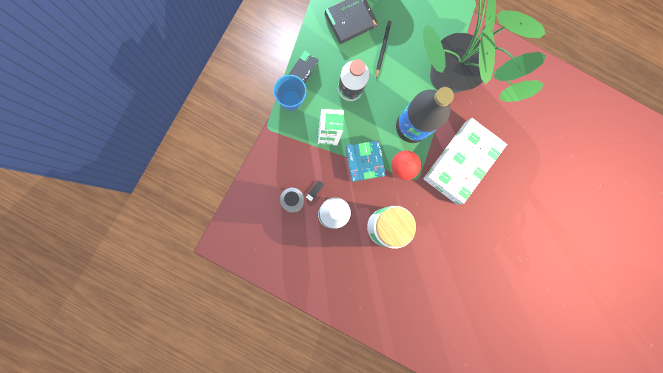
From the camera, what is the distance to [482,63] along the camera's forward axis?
1025 millimetres

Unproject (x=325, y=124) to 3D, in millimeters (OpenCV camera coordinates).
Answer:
(-12, -116, 1101)

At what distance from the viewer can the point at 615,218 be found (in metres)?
1.311

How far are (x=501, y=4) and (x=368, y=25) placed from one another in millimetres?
908

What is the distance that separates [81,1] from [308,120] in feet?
1.642

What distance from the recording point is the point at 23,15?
3.005ft

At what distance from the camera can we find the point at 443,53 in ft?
3.721

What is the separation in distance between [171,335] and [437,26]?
1.248 metres

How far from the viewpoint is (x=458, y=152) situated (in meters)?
1.247

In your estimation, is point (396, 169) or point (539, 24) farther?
point (396, 169)

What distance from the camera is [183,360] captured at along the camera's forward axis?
1.867m

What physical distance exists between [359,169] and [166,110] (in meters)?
0.803

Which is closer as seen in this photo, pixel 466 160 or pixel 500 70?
pixel 500 70

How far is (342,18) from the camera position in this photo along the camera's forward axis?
128.4 centimetres

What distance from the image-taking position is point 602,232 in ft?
4.290

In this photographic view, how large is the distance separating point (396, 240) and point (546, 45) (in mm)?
1201

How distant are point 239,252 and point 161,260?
715 mm

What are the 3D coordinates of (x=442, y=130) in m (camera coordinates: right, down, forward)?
(0.246, -0.124, 1.307)

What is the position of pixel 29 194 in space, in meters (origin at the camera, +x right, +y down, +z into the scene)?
(-0.968, 0.025, 1.882)

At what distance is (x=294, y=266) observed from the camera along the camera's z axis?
1.271m

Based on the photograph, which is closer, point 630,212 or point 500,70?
point 500,70
